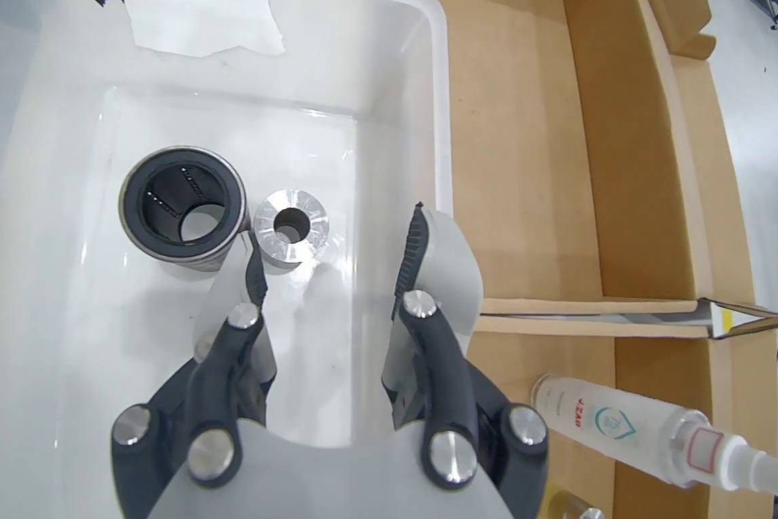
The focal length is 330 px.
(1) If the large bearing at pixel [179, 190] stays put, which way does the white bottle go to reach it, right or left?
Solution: left
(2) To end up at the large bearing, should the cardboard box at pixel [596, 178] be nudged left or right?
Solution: left
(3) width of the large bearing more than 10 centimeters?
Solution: no
